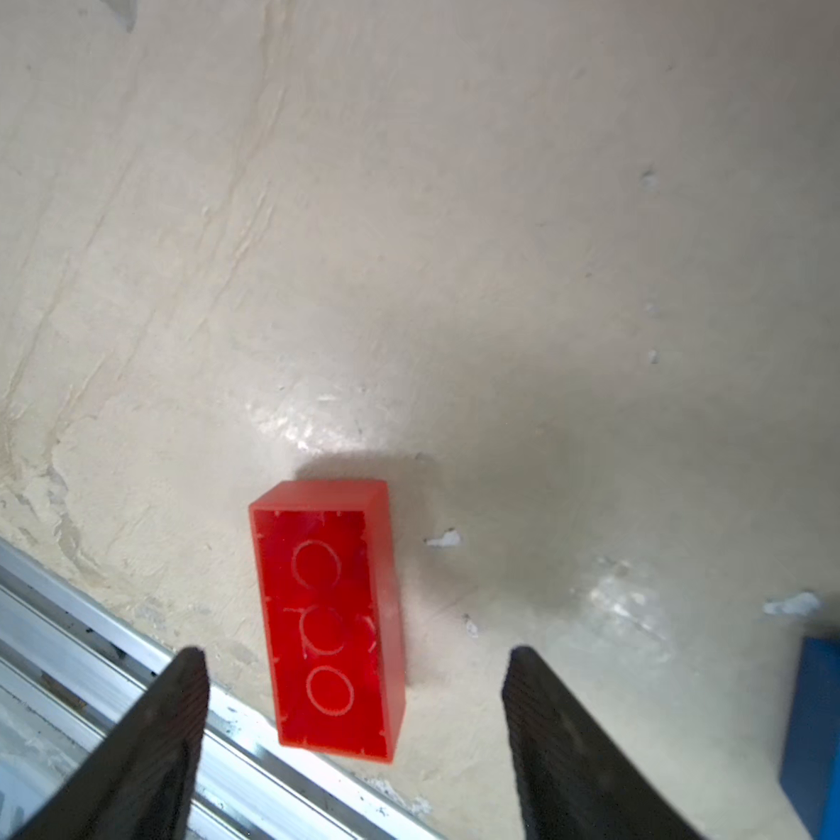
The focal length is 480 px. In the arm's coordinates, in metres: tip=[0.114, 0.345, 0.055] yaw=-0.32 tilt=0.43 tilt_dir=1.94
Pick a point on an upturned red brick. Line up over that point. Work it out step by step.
Upturned red brick: pixel (328, 579)
Where the gripper would land: (388, 614)
Gap right in the picture: about -0.014 m
Gap up in the picture: about 0.008 m
Picture right, in the arm's axes = (cos(yaw), sin(yaw)) = (cos(-0.32), sin(-0.32)) = (0.949, -0.315)
Picture up, in the arm's axes = (-sin(yaw), cos(yaw)) = (0.315, 0.949)
Move = gap right * picture right + gap up * picture up = -0.014 * (0.949, -0.315) + 0.008 * (0.315, 0.949) = (-0.011, 0.012) m
Target = tip + move = (0.114, 0.345) + (-0.011, 0.012) = (0.103, 0.357) m
Length of the move = sqrt((-0.011)^2 + 0.012^2) = 0.016 m
Lined up before the move (within 0.02 m)? 0.016 < 0.02, so yes
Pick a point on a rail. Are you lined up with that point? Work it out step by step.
Rail: pixel (35, 614)
Where the gripper would land: (388, 614)
Gap right in the picture: about -0.142 m
Gap up in the picture: about -0.035 m
Picture right, in the arm's axes = (cos(yaw), sin(yaw)) = (cos(-0.32), sin(-0.32)) = (0.949, -0.315)
Picture up, in the arm's axes = (-sin(yaw), cos(yaw)) = (0.315, 0.949)
Move = gap right * picture right + gap up * picture up = -0.142 * (0.949, -0.315) + (-0.035) * (0.315, 0.949) = (-0.146, 0.012) m
Target = tip + move = (0.114, 0.345) + (-0.146, 0.012) = (-0.032, 0.357) m
Length of the move = sqrt((-0.146)^2 + 0.012^2) = 0.146 m
Lined up (within 0.02 m)? 0.146 >= 0.02, so no
